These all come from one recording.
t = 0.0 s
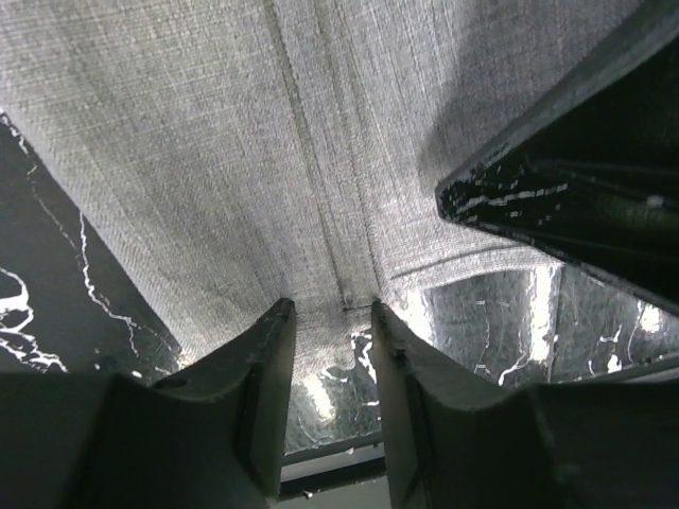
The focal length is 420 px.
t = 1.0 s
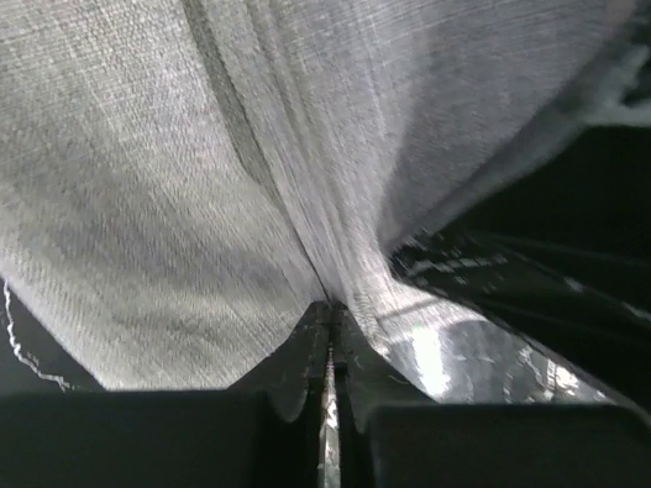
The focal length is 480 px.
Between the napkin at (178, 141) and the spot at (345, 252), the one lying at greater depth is the spot at (345, 252).
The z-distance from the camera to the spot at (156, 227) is 126 mm.
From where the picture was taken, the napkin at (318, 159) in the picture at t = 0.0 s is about 121 mm away.
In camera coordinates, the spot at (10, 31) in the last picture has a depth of 100 mm.
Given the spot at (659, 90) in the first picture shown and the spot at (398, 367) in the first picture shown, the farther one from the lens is the spot at (398, 367) in the first picture shown.
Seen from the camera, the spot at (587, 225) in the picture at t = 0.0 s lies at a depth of 92 mm.
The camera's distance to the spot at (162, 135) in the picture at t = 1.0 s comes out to 115 mm.
